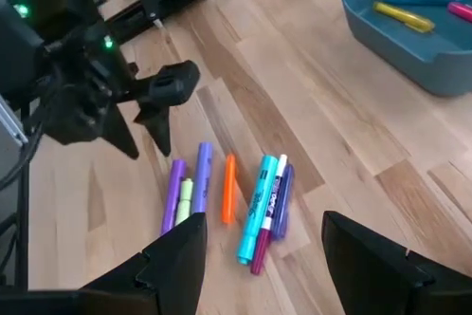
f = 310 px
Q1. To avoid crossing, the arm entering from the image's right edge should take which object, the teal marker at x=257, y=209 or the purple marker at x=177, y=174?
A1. The teal marker

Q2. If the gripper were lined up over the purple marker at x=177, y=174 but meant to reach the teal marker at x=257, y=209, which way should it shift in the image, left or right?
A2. Right

